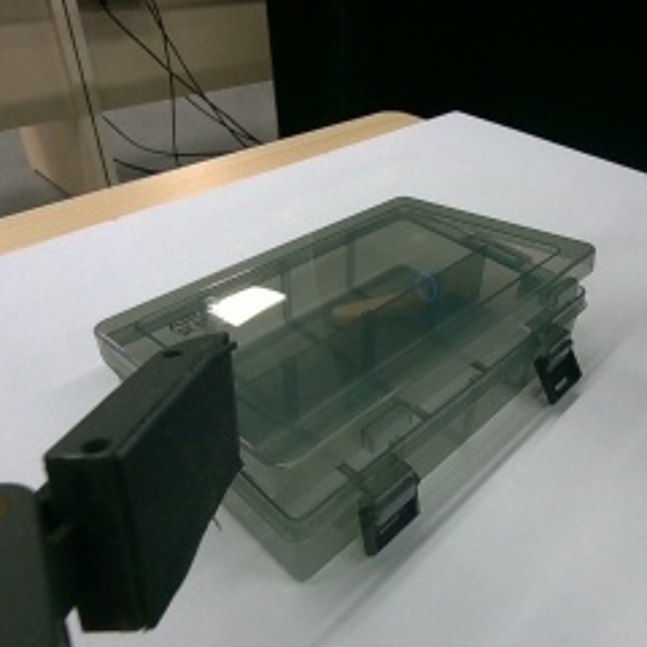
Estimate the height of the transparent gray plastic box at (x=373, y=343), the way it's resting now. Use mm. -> approximately 62 mm
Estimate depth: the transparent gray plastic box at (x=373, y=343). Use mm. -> approximately 291 mm
